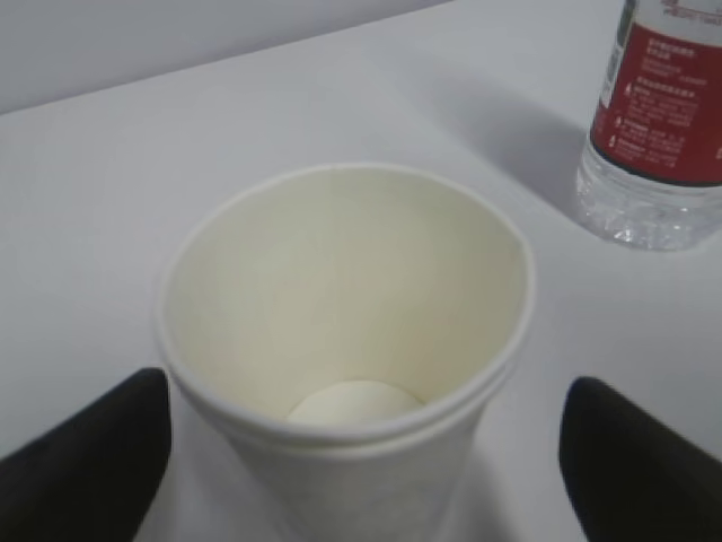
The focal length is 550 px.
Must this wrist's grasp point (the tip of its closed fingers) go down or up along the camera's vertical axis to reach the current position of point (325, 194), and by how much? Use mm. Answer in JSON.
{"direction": "up", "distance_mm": 46}

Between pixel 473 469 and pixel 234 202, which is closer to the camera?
pixel 234 202

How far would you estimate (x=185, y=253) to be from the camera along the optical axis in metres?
0.109

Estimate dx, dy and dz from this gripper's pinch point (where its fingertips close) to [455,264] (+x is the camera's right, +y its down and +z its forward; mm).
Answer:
(20, -29, 13)

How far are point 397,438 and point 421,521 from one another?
0.059m

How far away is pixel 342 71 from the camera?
371 millimetres

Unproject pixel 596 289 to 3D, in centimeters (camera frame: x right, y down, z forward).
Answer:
(8.9, 1.4, 21.1)

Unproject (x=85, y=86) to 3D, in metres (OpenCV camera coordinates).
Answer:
(-0.186, -0.112, 0.378)

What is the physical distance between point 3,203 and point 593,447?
0.897 feet

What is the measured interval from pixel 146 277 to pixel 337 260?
4.49 inches

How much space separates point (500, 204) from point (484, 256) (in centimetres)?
13.6

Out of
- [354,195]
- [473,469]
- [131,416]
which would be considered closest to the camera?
[131,416]

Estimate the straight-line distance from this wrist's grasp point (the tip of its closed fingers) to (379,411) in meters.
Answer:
0.053

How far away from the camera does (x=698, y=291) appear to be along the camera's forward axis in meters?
0.209

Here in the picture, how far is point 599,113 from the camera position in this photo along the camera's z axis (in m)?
0.219

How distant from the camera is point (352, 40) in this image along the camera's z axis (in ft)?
1.350

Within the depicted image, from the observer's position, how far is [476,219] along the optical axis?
0.125m

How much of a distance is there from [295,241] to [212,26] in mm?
323

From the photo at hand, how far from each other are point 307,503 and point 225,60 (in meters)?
0.352

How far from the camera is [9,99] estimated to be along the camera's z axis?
35.9 cm

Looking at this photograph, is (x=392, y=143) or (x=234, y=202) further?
(x=392, y=143)

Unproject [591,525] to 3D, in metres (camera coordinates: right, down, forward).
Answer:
(0.044, 0.052, 0.107)

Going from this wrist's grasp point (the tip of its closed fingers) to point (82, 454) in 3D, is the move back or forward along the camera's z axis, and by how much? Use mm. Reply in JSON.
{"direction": "back", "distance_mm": 34}

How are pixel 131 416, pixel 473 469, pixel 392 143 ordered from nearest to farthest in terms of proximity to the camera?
pixel 131 416, pixel 473 469, pixel 392 143

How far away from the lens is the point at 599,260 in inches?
8.79

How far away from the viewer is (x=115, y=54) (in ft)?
1.239
